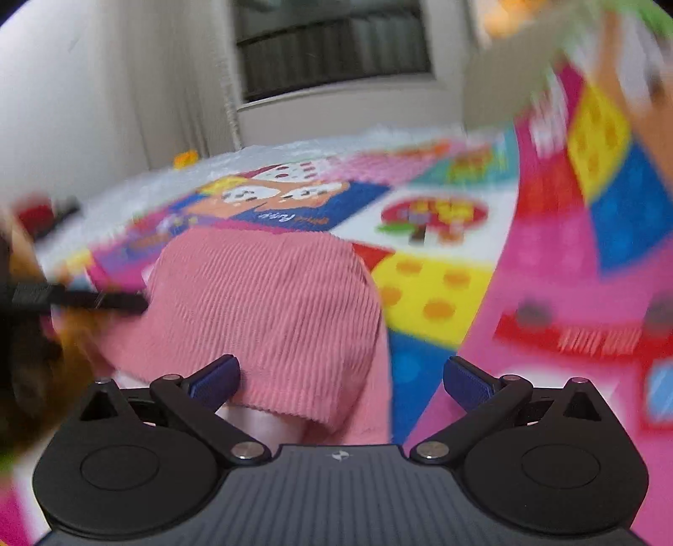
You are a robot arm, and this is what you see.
(1) The surface at (79, 250) to the play mat at (437, 294), how far?
Solution: A string stretched from the surface at (79, 250) to the play mat at (437, 294) would measure 72.5cm.
(2) What is the distance between the camera and the play mat at (437, 294)?
Solution: The estimated depth of the play mat at (437, 294) from the camera is 22.9cm.
(3) State how much farther from the camera the surface at (388, 98) is than the surface at (79, 250).
Solution: The camera's distance to the surface at (388, 98) is greater than its distance to the surface at (79, 250) by 123.8cm.
(4) The surface at (472, 348) or the surface at (527, 189): which one is farther away from the camera?
Solution: Depth comparison of the surface at (472, 348) and the surface at (527, 189): the farther is the surface at (527, 189).
(5) What's the distance to the surface at (404, 387) from the camera position?
Solution: In camera coordinates, the surface at (404, 387) has a depth of 16.8cm.
(6) Of the surface at (541, 160) and the surface at (396, 329), is the latter farther from the camera?
Solution: nope
(7) In three-dimensional space, how far apart are the surface at (388, 98) and the surface at (527, 189)?
Solution: The surface at (527, 189) lies at a distance from the surface at (388, 98) of about 179.5cm.
